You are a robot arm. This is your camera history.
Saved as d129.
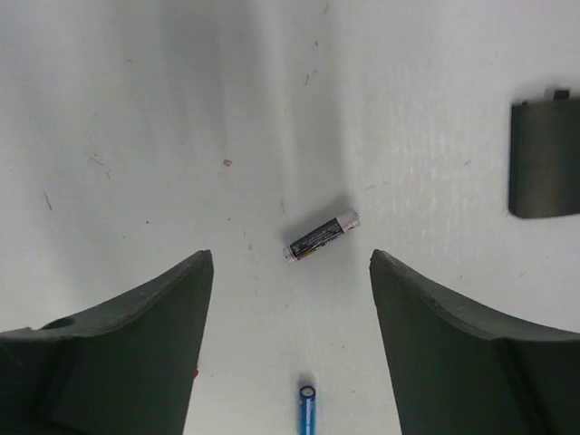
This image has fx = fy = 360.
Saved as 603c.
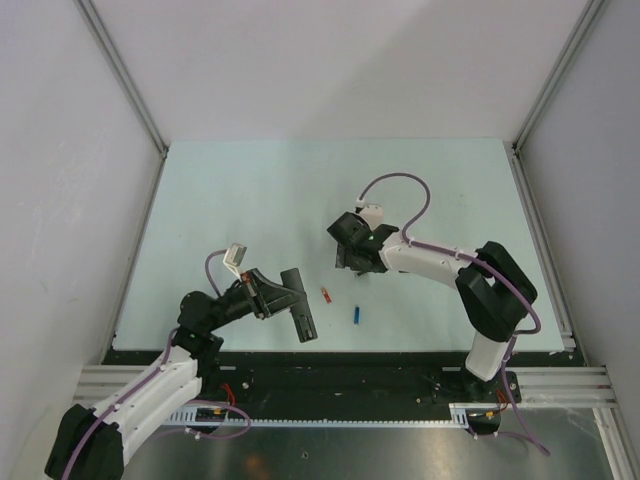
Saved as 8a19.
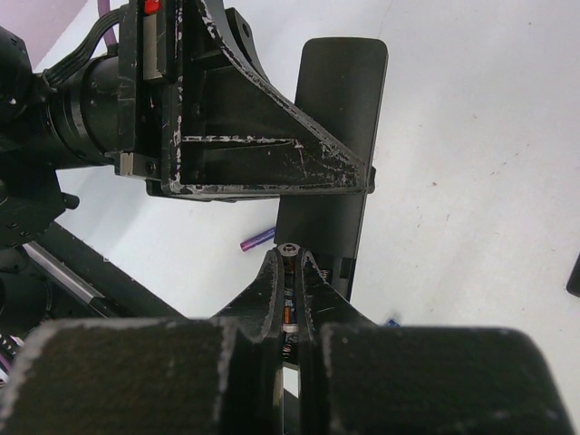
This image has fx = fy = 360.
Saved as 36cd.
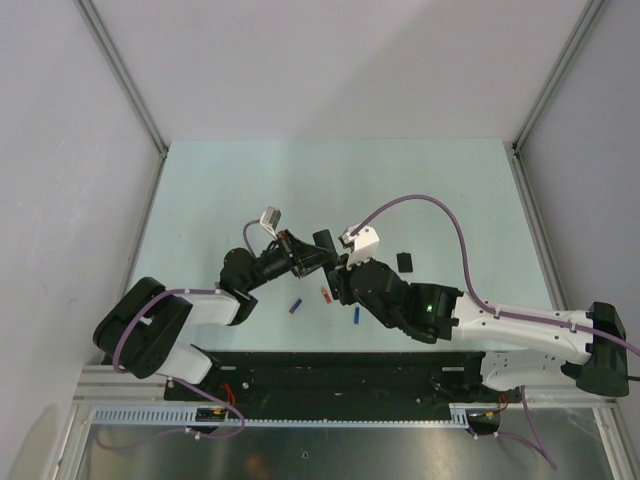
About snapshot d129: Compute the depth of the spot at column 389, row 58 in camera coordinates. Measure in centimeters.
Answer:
16.2 cm
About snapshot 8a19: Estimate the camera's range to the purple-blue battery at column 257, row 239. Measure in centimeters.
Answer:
37.0 cm
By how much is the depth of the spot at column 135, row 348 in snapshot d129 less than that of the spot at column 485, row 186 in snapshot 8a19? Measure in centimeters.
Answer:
26.9 cm
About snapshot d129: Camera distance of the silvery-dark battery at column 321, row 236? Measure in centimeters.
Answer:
18.7 cm
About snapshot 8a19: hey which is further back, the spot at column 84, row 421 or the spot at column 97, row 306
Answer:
the spot at column 97, row 306
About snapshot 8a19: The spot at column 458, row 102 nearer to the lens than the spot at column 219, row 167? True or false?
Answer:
false
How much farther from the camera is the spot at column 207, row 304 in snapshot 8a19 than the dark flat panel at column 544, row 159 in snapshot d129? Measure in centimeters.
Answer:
20.5 cm
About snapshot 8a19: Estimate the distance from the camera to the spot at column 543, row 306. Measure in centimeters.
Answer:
31.2 cm
